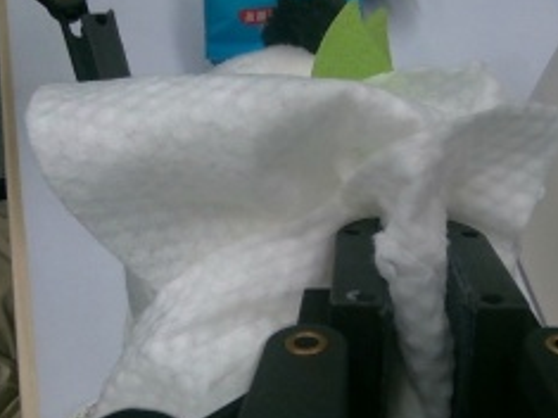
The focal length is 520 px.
Question: camera distance: the spot at pixel (x=17, y=55) less than the spot at pixel (x=271, y=150)? Reply YES or NO.
Answer: NO

Question: From where this photo was taken, how far away is the spot at pixel (x=100, y=214)?
Answer: That's 0.105 meters.

Question: For the spot at pixel (x=105, y=371) and the spot at pixel (x=131, y=112), how much farther from the camera is the first?
Answer: Around 0.199 meters, I think.

Question: How far is the spot at pixel (x=105, y=371) to the spot at pixel (x=445, y=124)?
Answer: approx 0.261 meters

Question: Give me the depth of the spot at pixel (x=447, y=243).
Answer: Roughly 0.089 meters from the viewpoint.

